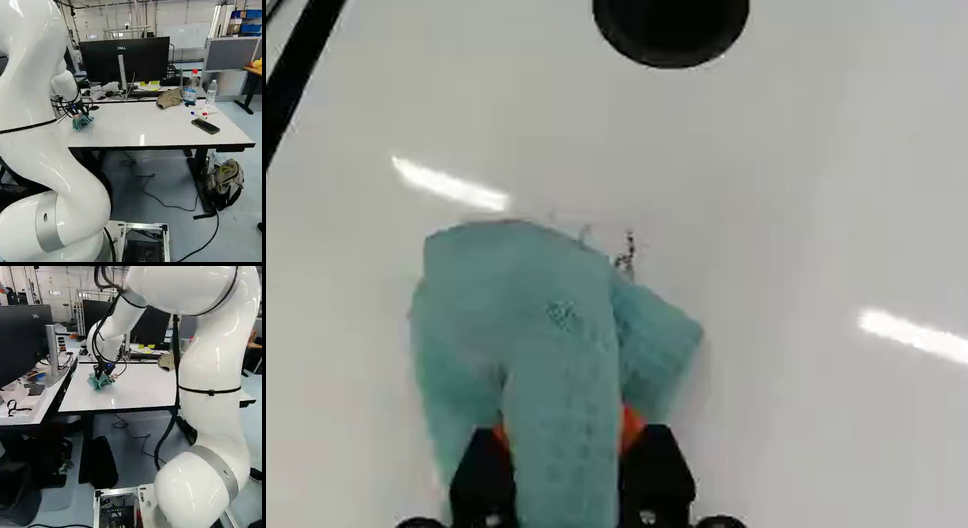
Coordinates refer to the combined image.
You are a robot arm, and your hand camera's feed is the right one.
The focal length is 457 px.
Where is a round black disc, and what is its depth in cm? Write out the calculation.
Position in the image: (671, 0)
Edges: (592, 2), (748, 2)
Size in the image = 748 - 592 = 156 px
Physical size ≈ 8.9 cm
Depth = focal length × physical size / size in the image = 457 × 8.9 / 156 = 26.1 cm
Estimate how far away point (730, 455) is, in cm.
21.6
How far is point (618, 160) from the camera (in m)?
0.245
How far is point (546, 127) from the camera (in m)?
0.250
